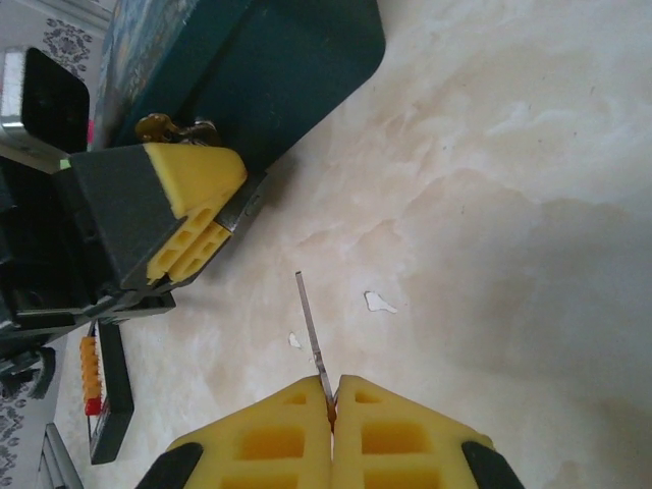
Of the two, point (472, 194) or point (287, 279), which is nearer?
point (472, 194)

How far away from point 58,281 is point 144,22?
11.7cm

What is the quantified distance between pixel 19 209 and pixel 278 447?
0.140m

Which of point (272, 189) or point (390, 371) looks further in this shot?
point (272, 189)

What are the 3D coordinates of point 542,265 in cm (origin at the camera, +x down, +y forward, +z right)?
(0.4, 10.5, 5.7)

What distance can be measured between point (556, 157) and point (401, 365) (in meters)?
0.078

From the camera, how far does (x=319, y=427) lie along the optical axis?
69 mm

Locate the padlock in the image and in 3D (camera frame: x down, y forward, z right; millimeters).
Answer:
[169, 128], at (-53, 175, -69)

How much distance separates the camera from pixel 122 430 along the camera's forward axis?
34.2 cm

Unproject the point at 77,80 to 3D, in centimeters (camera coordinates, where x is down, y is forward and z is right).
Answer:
(-9.0, 21.1, -13.2)

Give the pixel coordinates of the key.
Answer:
[312,328]

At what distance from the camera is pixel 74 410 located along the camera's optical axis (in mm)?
523

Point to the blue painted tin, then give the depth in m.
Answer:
(265,71), 0.157 m

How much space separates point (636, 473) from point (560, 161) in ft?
0.242

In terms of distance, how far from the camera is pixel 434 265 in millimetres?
131

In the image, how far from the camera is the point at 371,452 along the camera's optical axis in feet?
0.237

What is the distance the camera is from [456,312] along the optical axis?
0.400ft

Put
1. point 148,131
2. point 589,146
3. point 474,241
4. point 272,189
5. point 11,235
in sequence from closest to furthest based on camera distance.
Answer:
point 589,146
point 474,241
point 11,235
point 148,131
point 272,189

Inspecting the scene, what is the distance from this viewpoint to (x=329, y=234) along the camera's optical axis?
17.4cm

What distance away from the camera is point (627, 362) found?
0.088 metres
